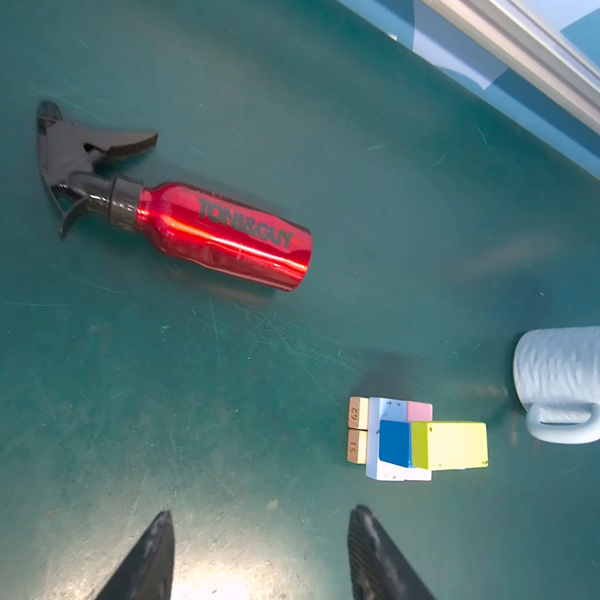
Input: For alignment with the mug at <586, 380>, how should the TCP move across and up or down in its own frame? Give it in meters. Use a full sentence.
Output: The alignment correction needed for the mug at <586, 380> in gripper coordinates is 0.315 meters right and 0.095 meters down.
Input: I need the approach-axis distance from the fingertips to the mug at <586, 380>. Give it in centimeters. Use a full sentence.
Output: The forward distance from the fingertips along the gripper's axis to the mug at <586, 380> is 20.3 centimeters.
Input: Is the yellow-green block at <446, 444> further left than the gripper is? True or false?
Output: False.
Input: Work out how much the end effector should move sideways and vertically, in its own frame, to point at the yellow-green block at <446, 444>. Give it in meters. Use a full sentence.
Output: To center the yellow-green block at <446, 444> on the tool axis, the gripper moves 0.131 meters right and 0.083 meters down.
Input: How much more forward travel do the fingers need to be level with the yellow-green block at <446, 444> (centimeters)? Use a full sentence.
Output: The approach depth from the fingertips to the yellow-green block at <446, 444> is about 11.3 centimeters.
